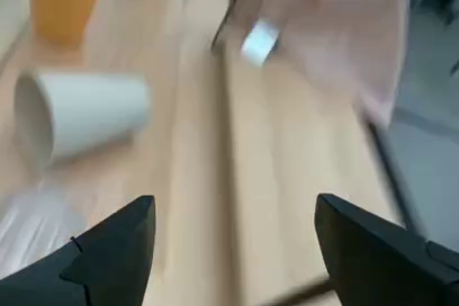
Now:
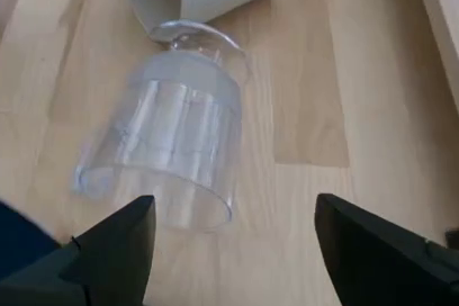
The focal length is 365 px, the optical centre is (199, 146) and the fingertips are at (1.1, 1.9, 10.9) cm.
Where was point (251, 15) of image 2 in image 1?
[114, 150]
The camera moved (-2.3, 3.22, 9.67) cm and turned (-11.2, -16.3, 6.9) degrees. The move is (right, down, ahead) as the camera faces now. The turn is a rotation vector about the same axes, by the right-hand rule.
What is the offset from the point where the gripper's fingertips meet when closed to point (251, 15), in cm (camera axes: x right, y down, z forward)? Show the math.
In image 1: (114, 150)
Lens distortion: small
With the camera's turn undone = (114, 150) rotated by (11.2, 16.3, -6.9) degrees = (216, 82)
Shift in y = 82 - 15 = 67 px
Pixels from centre = 82 - 146 = -64 px
Depth = (focal length * move down - pixels from centre * move ahead) / shift = (365 * 3.22 - (-64) * 9.67) / 67 = (1175.3 - (-618.88)) / 67 = 1794.18 / 67 = 26.8 cm
Right of the camera = (x - centre x) * depth / focal length = (251 - 199) * 26.8 / 365 = 3.8 cm
Down from the camera = (y - centre y) * depth / focal length = (15 - 146) * 26.8 / 365 = -9.6 cm
From the fingertips = (right, down, depth) - fingertips = (3.8, -9.6, 26.8) - (1.1, 1.9, 10.9) = (2.7, -11.5, 15.9) cm
Between the fingers? no
